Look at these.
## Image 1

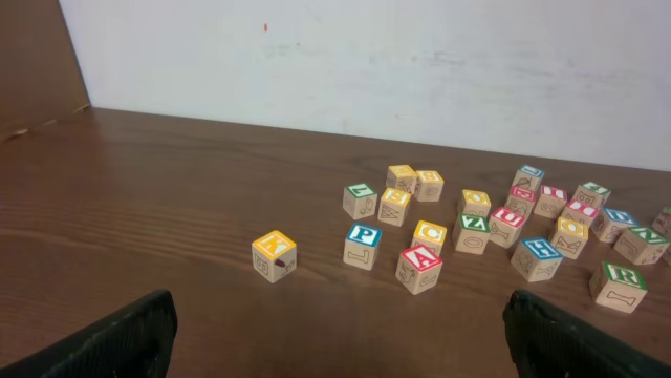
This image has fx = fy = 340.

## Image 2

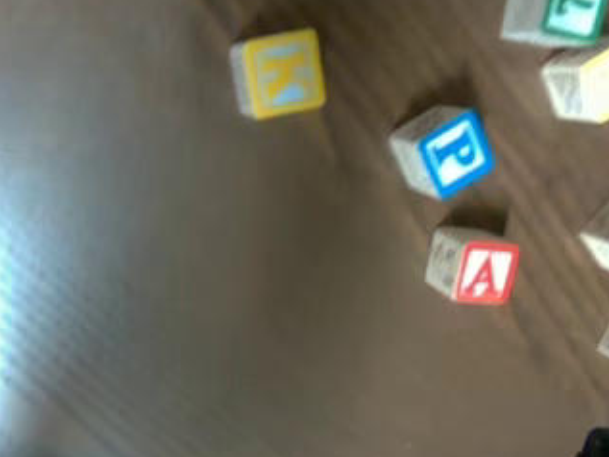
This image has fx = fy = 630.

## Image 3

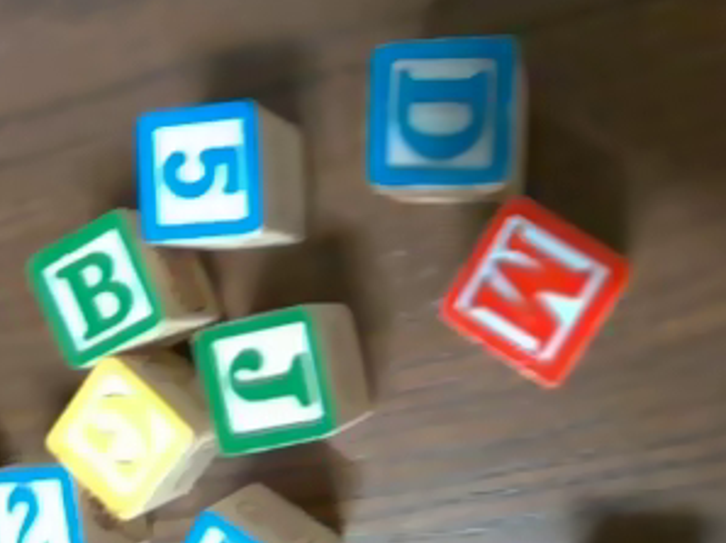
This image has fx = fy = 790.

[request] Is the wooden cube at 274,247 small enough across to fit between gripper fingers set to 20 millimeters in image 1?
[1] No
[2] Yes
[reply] [1] No
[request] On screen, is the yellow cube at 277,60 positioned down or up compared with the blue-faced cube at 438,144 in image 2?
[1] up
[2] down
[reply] [1] up
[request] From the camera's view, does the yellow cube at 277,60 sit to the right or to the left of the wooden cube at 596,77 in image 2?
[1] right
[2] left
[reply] [2] left
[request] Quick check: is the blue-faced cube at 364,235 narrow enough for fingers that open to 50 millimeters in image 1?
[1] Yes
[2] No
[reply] [1] Yes
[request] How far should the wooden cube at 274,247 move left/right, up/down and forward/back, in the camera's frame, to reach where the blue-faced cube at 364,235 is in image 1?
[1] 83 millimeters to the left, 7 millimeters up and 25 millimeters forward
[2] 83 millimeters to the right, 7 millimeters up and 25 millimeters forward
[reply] [2] 83 millimeters to the right, 7 millimeters up and 25 millimeters forward
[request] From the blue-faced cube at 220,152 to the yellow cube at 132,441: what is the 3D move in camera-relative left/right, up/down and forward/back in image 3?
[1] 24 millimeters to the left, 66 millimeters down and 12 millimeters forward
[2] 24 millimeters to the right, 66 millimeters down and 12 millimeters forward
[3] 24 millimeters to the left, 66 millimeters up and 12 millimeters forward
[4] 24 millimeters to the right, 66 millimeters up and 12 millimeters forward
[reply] [1] 24 millimeters to the left, 66 millimeters down and 12 millimeters forward
